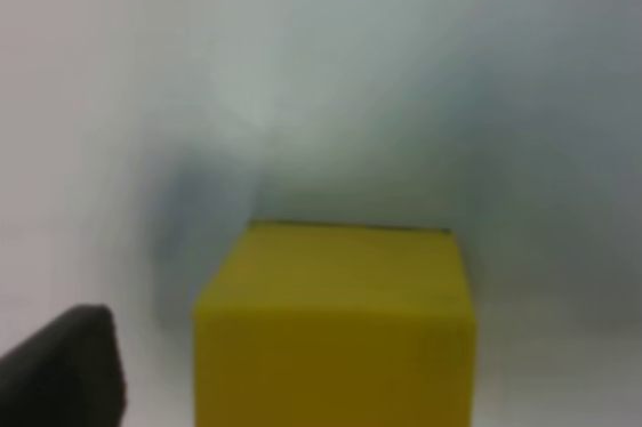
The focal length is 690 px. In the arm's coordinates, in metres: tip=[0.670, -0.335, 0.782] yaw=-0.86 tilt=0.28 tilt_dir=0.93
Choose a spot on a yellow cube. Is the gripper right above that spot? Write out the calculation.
Yellow cube: at (334, 320)
Going straight down, the gripper lands at: (382, 329)
Gap right in the picture ≈ -0.006 m
Gap up in the picture ≈ 0.012 m
Picture right, in the arm's axes = (cos(yaw), sin(yaw)) = (cos(-0.86), sin(-0.86)) = (0.652, -0.758)
Picture up, in the arm's axes = (-sin(yaw), cos(yaw)) = (0.758, 0.652)
Move = gap right · picture right + gap up · picture up = -0.006 · (0.652, -0.758) + 0.012 · (0.758, 0.652) = (0.005, 0.012) m
Goal = tip + move = (0.670, -0.335) + (0.005, 0.012) = (0.675, -0.323) m
Length of the move = √(0.005² + 0.012²) = 0.013 m
Lined up (within 0.02 m)? 0.013 < 0.02, so yes
